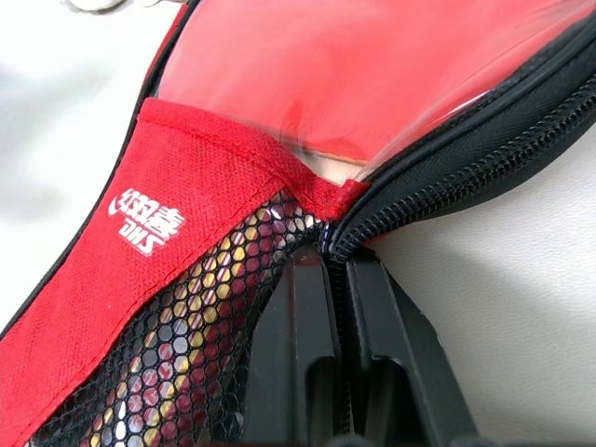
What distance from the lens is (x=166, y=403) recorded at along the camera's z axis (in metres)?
0.090

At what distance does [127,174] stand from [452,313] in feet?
0.357

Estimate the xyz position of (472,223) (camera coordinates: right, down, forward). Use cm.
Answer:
(4.7, 0.0, 9.6)

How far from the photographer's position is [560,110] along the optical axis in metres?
0.068

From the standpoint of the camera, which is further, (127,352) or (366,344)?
(127,352)

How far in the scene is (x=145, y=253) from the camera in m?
0.110

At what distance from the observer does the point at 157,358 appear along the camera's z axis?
0.311 feet

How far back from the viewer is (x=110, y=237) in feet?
0.390

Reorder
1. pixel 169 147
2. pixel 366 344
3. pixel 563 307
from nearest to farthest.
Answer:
pixel 366 344
pixel 563 307
pixel 169 147

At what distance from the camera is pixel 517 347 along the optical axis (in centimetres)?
8.4

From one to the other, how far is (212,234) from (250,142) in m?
0.029

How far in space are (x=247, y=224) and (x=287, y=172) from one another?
0.018 m

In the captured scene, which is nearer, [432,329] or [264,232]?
[432,329]

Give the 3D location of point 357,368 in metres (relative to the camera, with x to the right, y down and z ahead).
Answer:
(0.011, 0.025, 0.063)

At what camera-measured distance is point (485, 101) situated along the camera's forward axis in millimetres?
72

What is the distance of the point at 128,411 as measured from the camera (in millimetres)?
94

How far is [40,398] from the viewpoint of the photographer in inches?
4.41

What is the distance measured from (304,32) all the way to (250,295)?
0.293ft

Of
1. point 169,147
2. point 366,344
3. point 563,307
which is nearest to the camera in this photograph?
point 366,344

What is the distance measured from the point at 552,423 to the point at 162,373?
0.298 feet

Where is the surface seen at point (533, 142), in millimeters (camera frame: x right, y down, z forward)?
(46, -15, 70)

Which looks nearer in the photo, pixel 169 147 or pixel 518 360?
pixel 518 360

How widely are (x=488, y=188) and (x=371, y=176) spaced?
0.024 m
